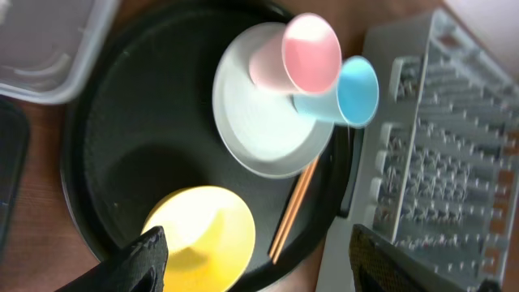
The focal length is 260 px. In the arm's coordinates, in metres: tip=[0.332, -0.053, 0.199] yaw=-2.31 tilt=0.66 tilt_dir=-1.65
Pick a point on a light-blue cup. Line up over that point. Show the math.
Light-blue cup: at (327, 108)
Spot straight below the gripper: (155, 166)
Offset right in the image ~ 0.174 m
Offset up in the image ~ 0.063 m
Image right, in the arm's axes = (cos(yaw), sin(yaw)) = (cos(-2.31), sin(-2.31)) = (-0.674, -0.739)
Image up, in the arm's axes = (-sin(yaw), cos(yaw)) = (0.739, -0.674)
Move = offset right * image right + offset up * image up = 0.174 * (-0.674, -0.739) + 0.063 * (0.739, -0.674) = (-0.071, -0.171) m
Goal = tip + move = (0.332, -0.053) + (-0.071, -0.171) = (0.261, -0.224) m
Distance to move = sqrt((-0.071)**2 + (-0.171)**2) = 0.185 m
Already lined up (within 0.02 m)? 0.185 >= 0.02, so no
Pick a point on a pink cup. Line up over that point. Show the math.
Pink cup: at (294, 65)
Spot straight below the gripper: (155, 166)
Offset right in the image ~ 0.116 m
Offset up in the image ~ 0.102 m
Image right, in the arm's axes = (cos(yaw), sin(yaw)) = (cos(-2.31), sin(-2.31)) = (-0.674, -0.739)
Image up, in the arm's axes = (-sin(yaw), cos(yaw)) = (0.739, -0.674)
Move = offset right * image right + offset up * image up = 0.116 * (-0.674, -0.739) + 0.102 * (0.739, -0.674) = (-0.003, -0.154) m
Goal = tip + move = (0.332, -0.053) + (-0.003, -0.154) = (0.329, -0.207) m
Distance to move = sqrt((-0.003)**2 + (-0.154)**2) = 0.154 m
Already lined up (within 0.02 m)? 0.154 >= 0.02, so no
